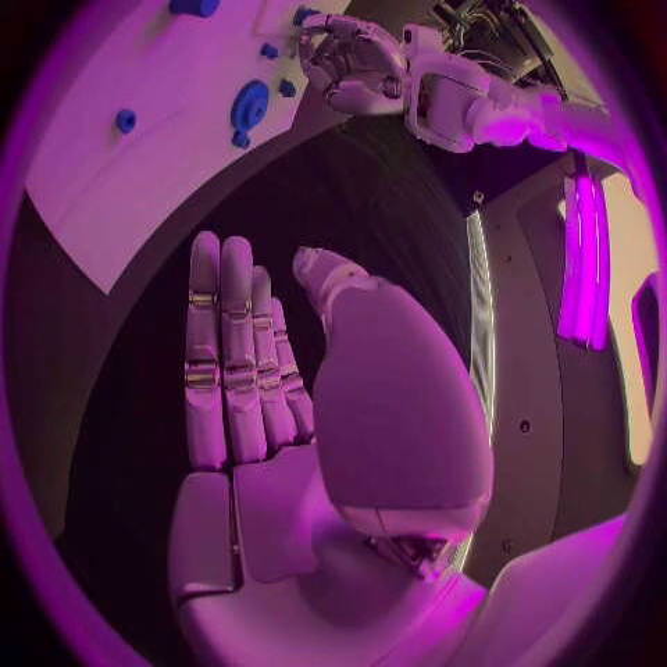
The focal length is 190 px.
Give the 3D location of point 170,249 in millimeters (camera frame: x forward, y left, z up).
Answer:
(220, 244, 104)

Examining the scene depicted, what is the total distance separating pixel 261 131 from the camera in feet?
0.748

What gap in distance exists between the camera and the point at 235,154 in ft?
0.710

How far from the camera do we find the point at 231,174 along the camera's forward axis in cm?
26.5

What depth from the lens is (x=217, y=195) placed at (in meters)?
0.265

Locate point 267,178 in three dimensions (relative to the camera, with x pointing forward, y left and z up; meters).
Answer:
(0.363, 0.138, 0.283)

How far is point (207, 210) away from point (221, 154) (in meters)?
0.099

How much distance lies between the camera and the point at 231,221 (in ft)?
1.008

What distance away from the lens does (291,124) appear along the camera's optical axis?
28.0 cm

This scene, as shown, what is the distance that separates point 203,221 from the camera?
263 mm

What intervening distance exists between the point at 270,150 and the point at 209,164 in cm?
19.5

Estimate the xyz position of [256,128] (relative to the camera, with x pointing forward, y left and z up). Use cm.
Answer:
(21.2, 10.9, 25.2)

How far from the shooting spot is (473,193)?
2.004m

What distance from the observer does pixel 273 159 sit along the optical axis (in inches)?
14.18

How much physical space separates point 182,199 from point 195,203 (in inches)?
2.02
